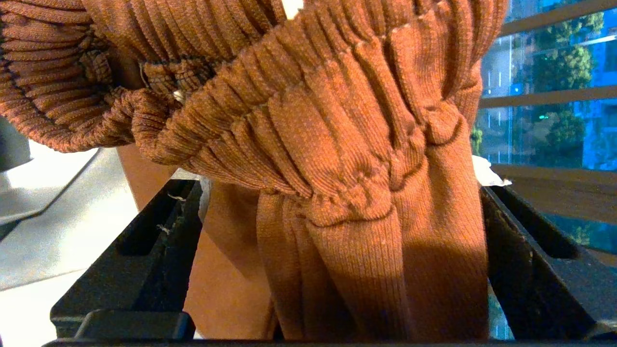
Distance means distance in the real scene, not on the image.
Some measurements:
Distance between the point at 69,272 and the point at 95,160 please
Roughly 202 mm
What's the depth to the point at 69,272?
Roughly 529 mm
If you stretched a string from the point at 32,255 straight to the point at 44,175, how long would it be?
Roughly 145 mm
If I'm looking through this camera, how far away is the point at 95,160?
Roughly 507 mm
